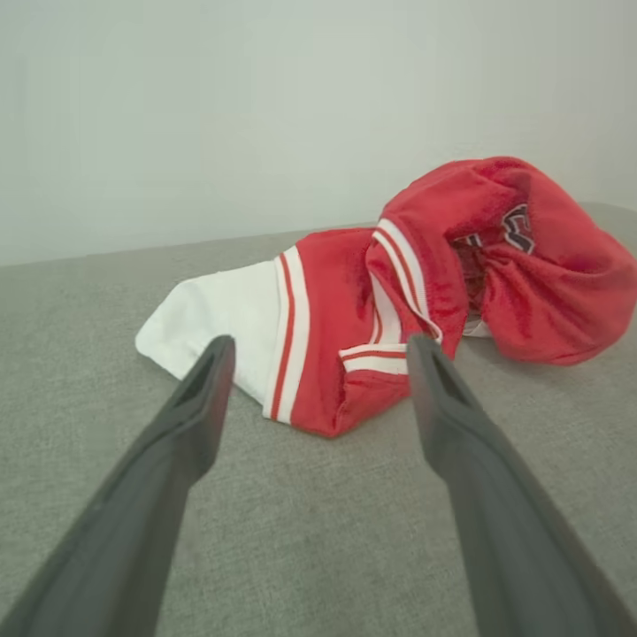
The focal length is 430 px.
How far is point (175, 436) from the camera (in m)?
0.080
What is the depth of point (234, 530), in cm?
18.2
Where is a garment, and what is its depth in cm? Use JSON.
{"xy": [484, 259], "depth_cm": 28.2}
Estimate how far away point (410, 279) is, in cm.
27.8
